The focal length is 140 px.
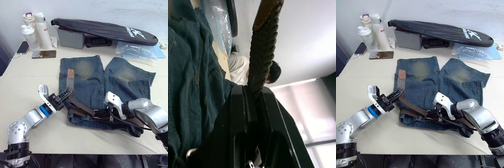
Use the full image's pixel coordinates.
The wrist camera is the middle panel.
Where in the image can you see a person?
[238,66]

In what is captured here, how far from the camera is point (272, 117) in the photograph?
62mm

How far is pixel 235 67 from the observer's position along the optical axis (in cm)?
113.5

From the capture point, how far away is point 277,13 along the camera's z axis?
0.070 m

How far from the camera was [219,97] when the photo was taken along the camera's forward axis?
350 millimetres

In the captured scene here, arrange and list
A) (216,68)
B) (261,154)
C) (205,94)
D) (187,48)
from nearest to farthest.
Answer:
(261,154) → (187,48) → (205,94) → (216,68)

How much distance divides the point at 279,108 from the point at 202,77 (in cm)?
22.2

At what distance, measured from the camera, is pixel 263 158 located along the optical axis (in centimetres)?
6.2

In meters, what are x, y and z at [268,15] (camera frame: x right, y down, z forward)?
(0.008, -0.035, 0.071)

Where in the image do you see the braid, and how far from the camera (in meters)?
(263, 53), 0.074 meters

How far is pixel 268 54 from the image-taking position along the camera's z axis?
7.3cm

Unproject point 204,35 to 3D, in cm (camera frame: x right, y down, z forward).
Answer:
(-10.3, -10.6, 28.9)

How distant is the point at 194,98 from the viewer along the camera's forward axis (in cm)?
21.0

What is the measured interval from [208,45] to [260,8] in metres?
0.255

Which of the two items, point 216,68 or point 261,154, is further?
point 216,68

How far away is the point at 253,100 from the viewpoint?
0.073 meters

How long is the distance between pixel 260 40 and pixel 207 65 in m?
0.231

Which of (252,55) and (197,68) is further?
(197,68)

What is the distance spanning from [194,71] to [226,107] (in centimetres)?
18.5
